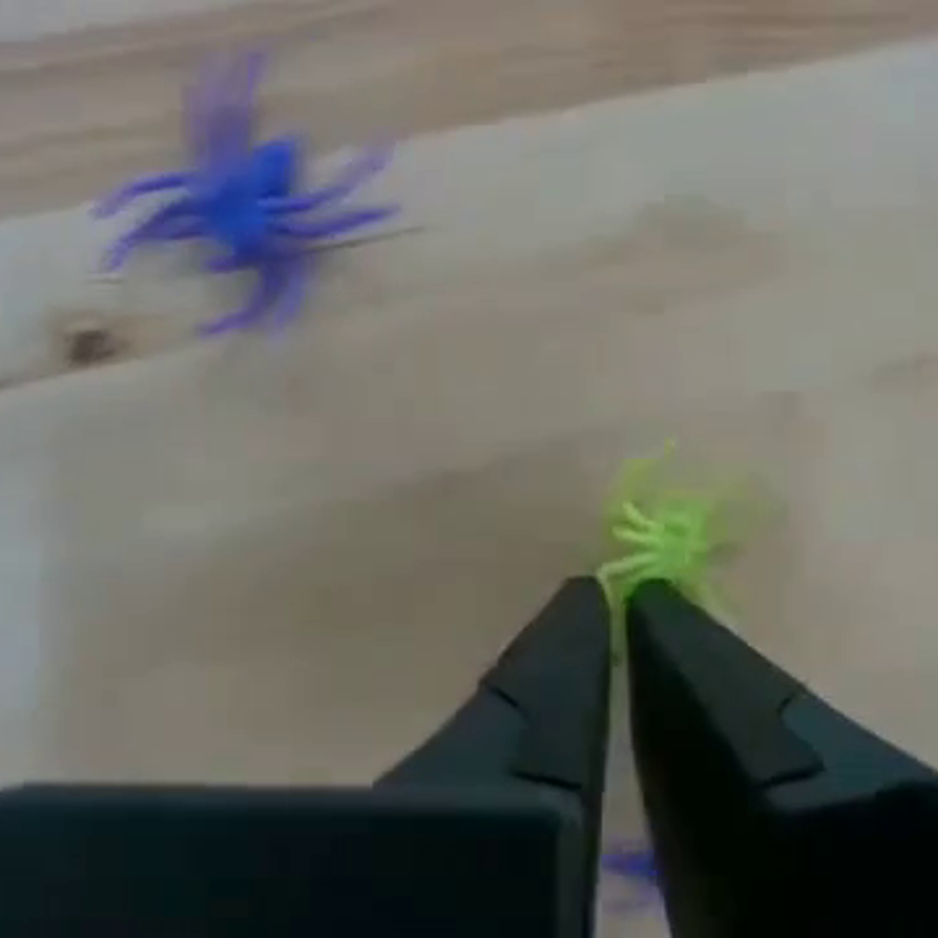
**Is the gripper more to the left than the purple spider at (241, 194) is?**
no

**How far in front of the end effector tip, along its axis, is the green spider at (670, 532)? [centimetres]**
0.9 centimetres

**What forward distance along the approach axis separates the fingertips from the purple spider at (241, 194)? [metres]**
0.012 metres

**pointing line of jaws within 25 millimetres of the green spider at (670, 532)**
yes

